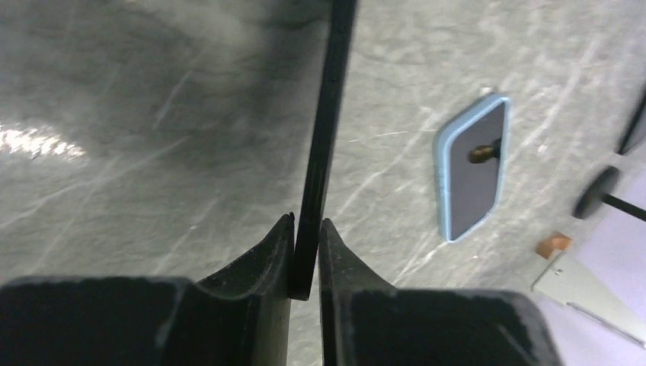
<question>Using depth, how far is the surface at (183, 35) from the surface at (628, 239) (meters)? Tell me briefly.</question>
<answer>The surface at (183, 35) and the surface at (628, 239) sit about 1.049 meters from each other.</answer>
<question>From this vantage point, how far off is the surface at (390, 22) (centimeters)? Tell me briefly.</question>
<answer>The z-distance from the camera to the surface at (390, 22) is 18.5 centimeters.</answer>
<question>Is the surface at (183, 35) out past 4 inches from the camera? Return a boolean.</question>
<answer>True</answer>
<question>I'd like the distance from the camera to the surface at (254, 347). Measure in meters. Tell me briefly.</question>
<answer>From where the picture was taken, the surface at (254, 347) is about 0.061 meters away.</answer>
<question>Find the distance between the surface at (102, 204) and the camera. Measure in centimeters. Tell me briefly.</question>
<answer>The depth of the surface at (102, 204) is 15.1 centimeters.</answer>
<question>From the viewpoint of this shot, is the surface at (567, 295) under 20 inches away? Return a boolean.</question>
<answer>False</answer>
